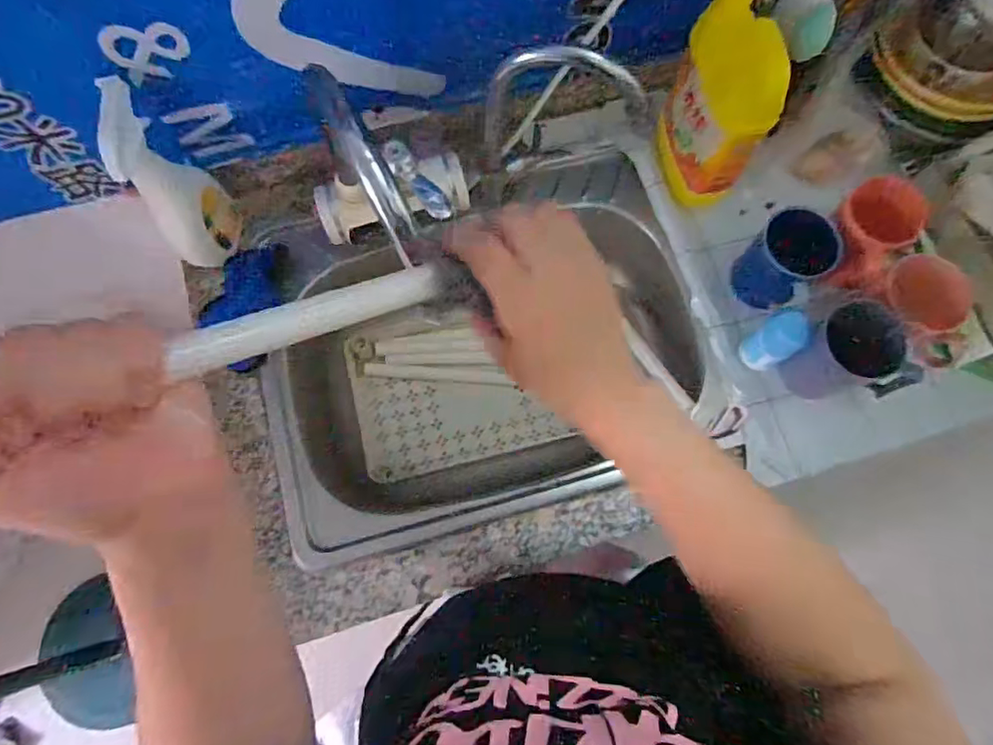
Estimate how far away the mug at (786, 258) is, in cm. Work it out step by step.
Opposite edges: (733, 294), (833, 223)
True size ≈ 13.8 cm
Size in the image = √((833 - 733)² + (294 - 223)²) = 123 px
Focal length ≈ 560 px
Depth = focal length × true size / size in the image = 560 × 13.8 / 123 = 62.8 cm
